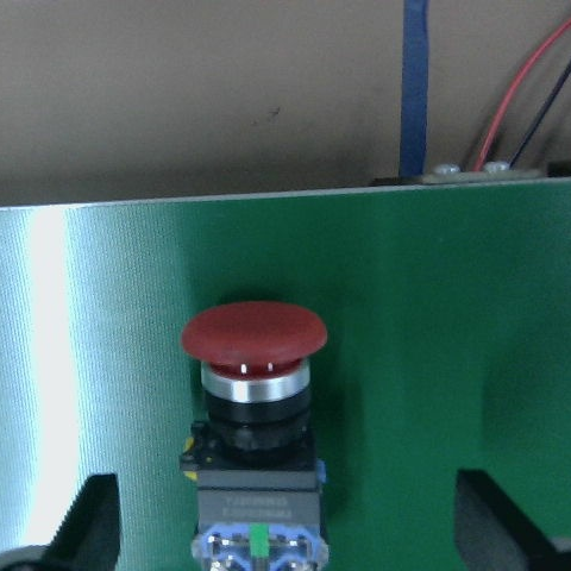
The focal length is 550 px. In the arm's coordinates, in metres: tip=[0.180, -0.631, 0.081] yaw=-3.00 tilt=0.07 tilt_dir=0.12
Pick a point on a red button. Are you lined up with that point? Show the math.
Red button: at (255, 339)
Spot straight below the gripper: (283, 484)
Offset right in the picture ≈ -0.007 m
Offset up in the picture ≈ 0.045 m
Picture right, in the arm's axes = (cos(yaw), sin(yaw)) = (cos(-3.00), sin(-3.00)) = (-0.990, -0.141)
Picture up, in the arm's axes = (-sin(yaw), cos(yaw)) = (0.141, -0.990)
Move = offset right · picture right + offset up · picture up = -0.007 · (-0.990, -0.141) + 0.045 · (0.141, -0.990) = (0.013, -0.044) m
Target = tip + move = (0.180, -0.631) + (0.013, -0.044) = (0.193, -0.675) m
Length of the move = √(0.013² + (-0.044)²) = 0.046 m
Lined up (within 0.02 m)? 0.046 ≥ 0.02, so no
